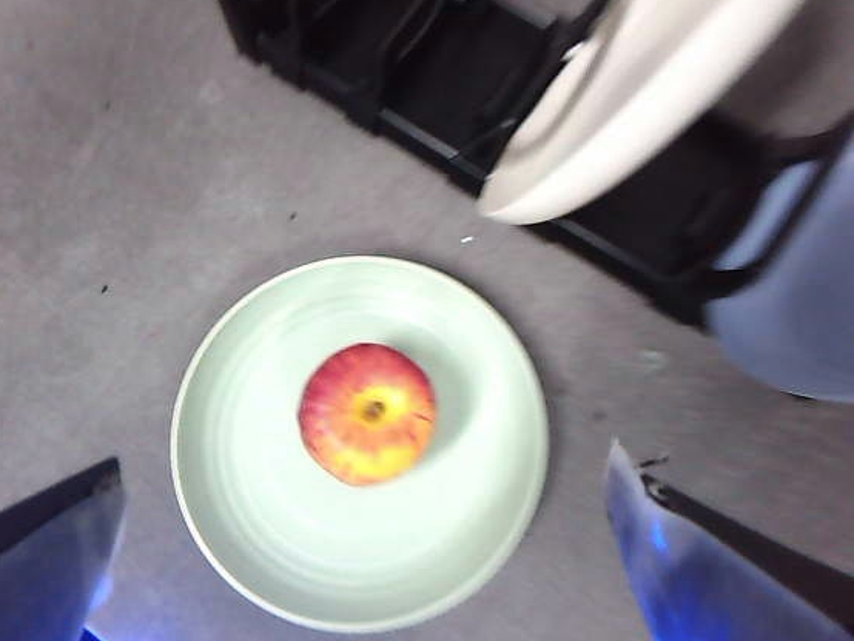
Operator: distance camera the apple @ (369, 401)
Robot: about 33.1 cm
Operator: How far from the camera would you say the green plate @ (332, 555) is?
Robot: about 37.6 cm
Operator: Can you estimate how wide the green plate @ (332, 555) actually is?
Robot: about 19.9 cm
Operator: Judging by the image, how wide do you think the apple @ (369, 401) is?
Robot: about 6.6 cm
